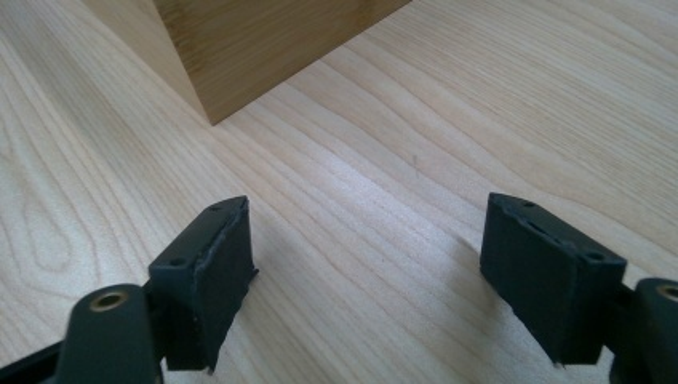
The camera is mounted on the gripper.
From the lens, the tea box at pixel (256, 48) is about 5 in away.
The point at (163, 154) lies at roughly 5 in from the camera.
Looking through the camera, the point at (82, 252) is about 4 in away.
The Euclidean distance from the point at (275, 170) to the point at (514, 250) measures 3 in.
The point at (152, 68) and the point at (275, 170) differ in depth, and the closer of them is the point at (275, 170).
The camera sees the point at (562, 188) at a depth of 5 in.
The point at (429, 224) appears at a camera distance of 4 in.
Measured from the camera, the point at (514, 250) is 3 in away.
